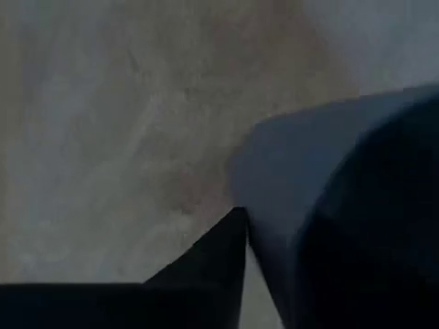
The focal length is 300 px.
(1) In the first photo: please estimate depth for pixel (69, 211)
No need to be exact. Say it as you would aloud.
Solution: sixteen centimetres
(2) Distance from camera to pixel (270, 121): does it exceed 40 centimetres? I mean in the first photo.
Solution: no
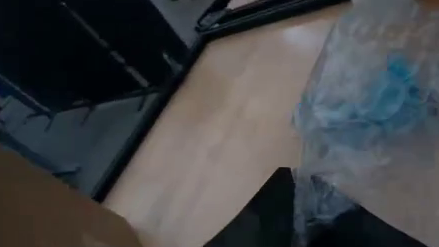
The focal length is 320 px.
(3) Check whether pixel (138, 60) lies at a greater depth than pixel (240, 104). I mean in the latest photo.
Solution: yes
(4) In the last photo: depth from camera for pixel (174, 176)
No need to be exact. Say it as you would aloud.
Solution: forty-seven centimetres
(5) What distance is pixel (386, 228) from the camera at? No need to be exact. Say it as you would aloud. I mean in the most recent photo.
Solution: six centimetres
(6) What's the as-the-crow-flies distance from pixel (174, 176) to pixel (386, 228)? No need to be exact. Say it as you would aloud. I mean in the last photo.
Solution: forty-three centimetres
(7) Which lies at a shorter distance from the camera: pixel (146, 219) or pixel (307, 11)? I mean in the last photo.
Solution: pixel (146, 219)
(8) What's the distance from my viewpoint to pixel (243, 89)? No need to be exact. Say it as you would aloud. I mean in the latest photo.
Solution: fifty-two centimetres
